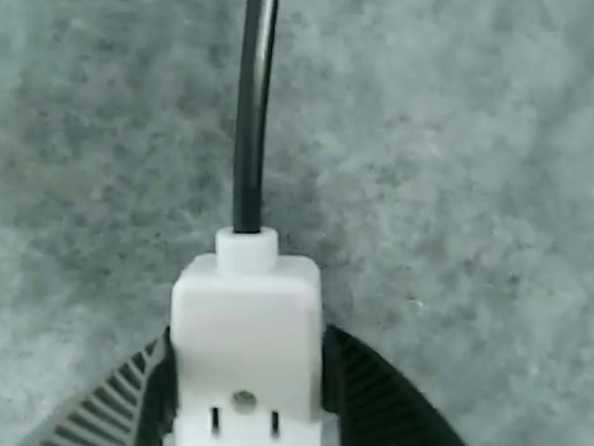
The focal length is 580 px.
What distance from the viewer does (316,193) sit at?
12.4 centimetres

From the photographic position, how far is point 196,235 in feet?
0.42

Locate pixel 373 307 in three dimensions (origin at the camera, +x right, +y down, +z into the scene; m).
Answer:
(0.017, 0.019, 0.134)

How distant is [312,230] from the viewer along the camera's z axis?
12.7cm

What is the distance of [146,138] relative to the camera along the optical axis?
0.12 metres

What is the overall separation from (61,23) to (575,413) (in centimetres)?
14.5

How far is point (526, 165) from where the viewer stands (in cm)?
12.3

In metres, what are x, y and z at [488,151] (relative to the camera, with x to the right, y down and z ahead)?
(0.038, -0.014, 0.122)

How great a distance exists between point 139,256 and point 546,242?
8.8 centimetres

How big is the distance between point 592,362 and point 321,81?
9.2cm

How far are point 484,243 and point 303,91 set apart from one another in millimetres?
51

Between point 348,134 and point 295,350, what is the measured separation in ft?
0.14

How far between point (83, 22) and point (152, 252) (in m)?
0.05

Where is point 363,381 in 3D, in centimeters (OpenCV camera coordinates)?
(1.2, 2.9, 10.7)

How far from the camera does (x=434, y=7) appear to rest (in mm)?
111

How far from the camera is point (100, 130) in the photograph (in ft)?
0.38

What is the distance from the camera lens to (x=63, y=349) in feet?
0.44

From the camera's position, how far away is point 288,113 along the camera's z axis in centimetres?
11.8
